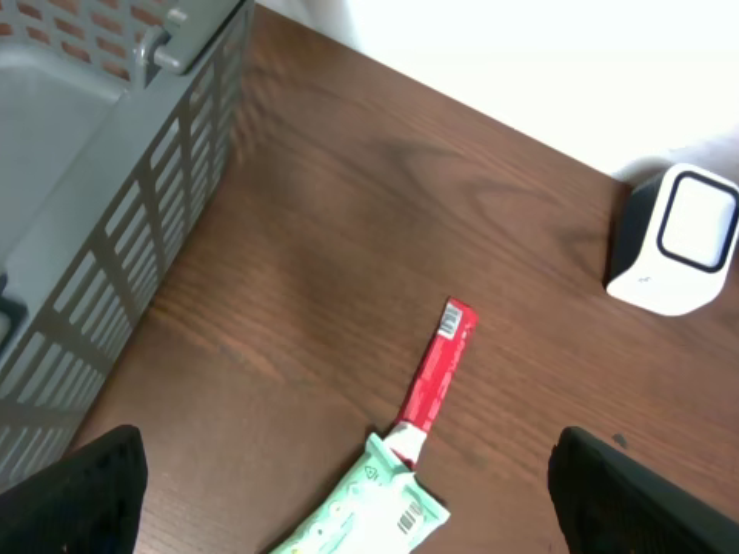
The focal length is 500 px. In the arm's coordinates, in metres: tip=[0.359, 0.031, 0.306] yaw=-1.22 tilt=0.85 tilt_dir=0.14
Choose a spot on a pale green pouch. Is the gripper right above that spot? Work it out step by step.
Pale green pouch: pixel (376, 517)
Spot straight below the gripper: (246, 464)
Gap right in the picture ≈ 0.095 m
Gap up in the picture ≈ -0.036 m
Picture right, in the arm's axes = (cos(yaw), sin(yaw)) = (cos(-1.22), sin(-1.22)) = (0.344, -0.939)
Picture up, in the arm's axes = (-sin(yaw), cos(yaw)) = (0.939, 0.344)
Move = gap right * picture right + gap up * picture up = 0.095 * (0.344, -0.939) + (-0.036) * (0.939, 0.344) = (-0.001, -0.102) m
Goal = tip + move = (0.359, 0.031) + (-0.001, -0.102) = (0.358, -0.071) m
Length of the move = sqrt((-0.001)^2 + (-0.102)^2) = 0.102 m
Lined up (within 0.02 m)? 0.102 >= 0.02, so no
